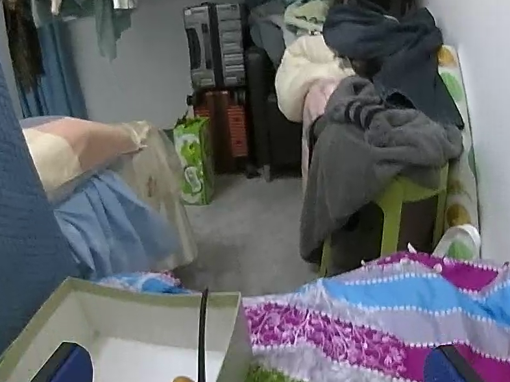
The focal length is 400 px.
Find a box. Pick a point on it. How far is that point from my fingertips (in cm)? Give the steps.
Where the fingertips would meet: at (257, 340), depth ≈ 12.9 cm
Box: at (193, 144), depth ≈ 160.3 cm
Forward = object depth − fingertip depth = 160.3 − 12.9 = 147.4 cm
Right of the fingertips ≈ -24.9 cm
Down from the fingertips ≈ -38.9 cm
Straight-line distance = √(forward² + right² + down²) = √(147.4² + (-24.9)² + (-38.9)²) = 154.5 cm
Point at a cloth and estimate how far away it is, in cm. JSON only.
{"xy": [403, 48], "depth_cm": 105.3}
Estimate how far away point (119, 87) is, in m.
2.42
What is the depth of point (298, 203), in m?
1.69
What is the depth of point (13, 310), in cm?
46.6
